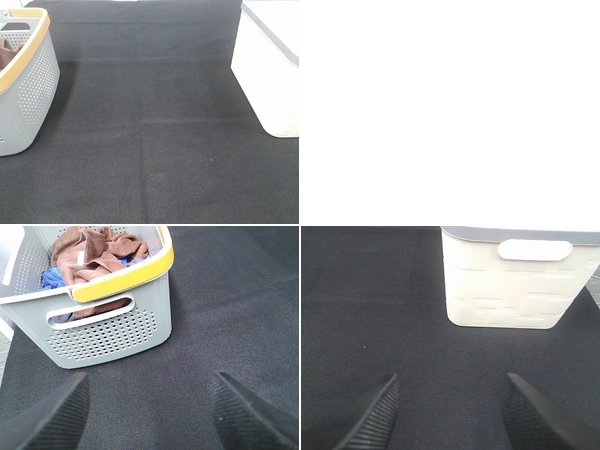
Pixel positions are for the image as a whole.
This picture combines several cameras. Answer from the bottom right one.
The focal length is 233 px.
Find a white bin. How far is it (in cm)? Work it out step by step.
Location: (512, 276)
Opposite edges: (444, 277), (590, 277)
Span in the image = 590 - 444 = 146 px
True span ~ 21.0 cm
Depth = focal length * true span / span in the image = 233 * 21.0 / 146 = 33.5 cm
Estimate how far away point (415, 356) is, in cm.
40.1
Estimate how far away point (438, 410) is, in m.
0.345
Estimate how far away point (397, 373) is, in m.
0.380
